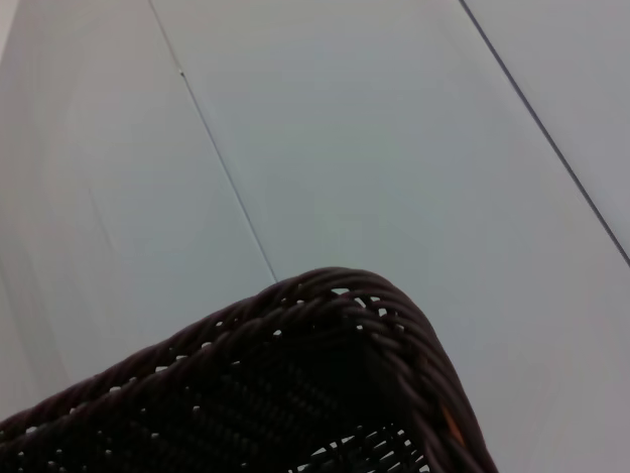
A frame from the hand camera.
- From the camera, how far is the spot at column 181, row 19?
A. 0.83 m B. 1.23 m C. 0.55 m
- A.
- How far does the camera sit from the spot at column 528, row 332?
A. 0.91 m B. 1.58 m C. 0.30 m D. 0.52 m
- D.
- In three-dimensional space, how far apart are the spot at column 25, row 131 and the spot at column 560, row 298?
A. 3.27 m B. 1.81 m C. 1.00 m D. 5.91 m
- C.
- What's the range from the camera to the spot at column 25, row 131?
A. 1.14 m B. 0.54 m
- A.
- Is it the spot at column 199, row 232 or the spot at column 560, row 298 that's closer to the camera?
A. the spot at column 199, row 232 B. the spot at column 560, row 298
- B.
